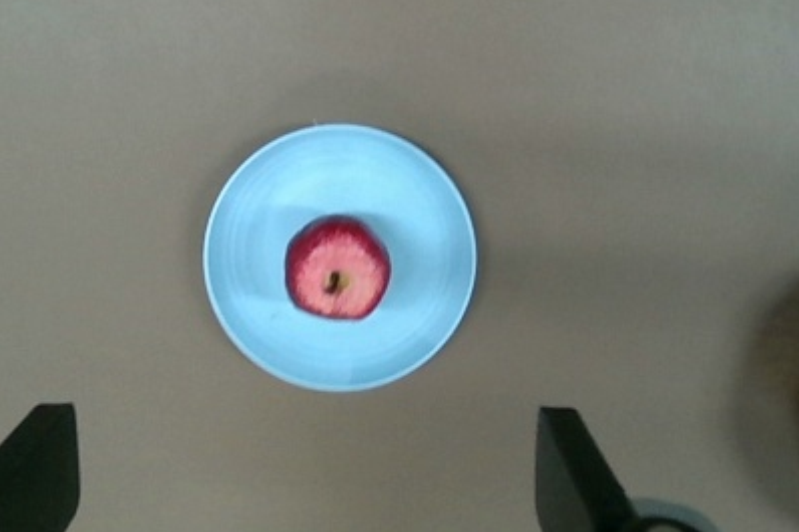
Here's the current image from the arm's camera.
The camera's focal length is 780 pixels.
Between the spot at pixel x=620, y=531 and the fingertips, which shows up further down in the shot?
the spot at pixel x=620, y=531
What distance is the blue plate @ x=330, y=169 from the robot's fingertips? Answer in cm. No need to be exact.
42
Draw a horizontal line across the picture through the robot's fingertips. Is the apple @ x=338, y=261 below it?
no
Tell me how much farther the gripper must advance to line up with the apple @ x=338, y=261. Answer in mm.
343
